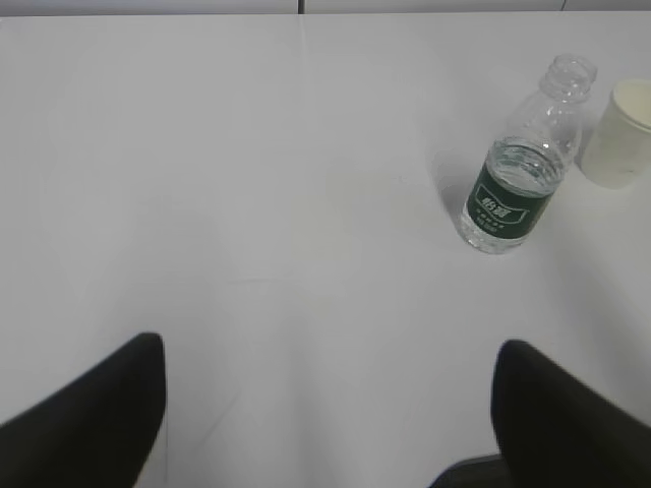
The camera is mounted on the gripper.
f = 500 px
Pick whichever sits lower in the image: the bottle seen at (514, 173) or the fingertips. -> the fingertips
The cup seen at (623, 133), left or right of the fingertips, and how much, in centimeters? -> right 26.4 cm
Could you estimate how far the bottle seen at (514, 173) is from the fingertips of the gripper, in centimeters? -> 29.6 cm
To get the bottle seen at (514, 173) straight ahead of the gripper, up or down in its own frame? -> down
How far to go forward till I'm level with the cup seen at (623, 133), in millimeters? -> 356 mm
